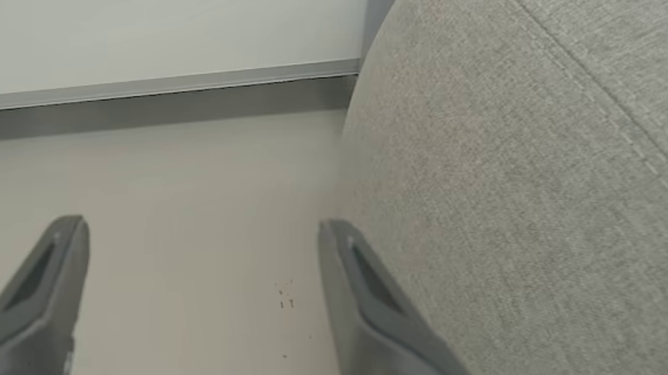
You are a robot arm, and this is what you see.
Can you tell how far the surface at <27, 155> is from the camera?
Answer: It's roughly 605 millimeters from the lens.
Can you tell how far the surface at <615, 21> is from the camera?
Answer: It's roughly 218 millimeters from the lens.
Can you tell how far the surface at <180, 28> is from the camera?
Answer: It's roughly 563 millimeters from the lens.
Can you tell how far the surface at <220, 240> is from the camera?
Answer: It's roughly 548 millimeters from the lens.
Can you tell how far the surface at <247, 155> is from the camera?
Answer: It's roughly 632 millimeters from the lens.
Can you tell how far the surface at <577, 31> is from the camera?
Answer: It's roughly 223 millimeters from the lens.
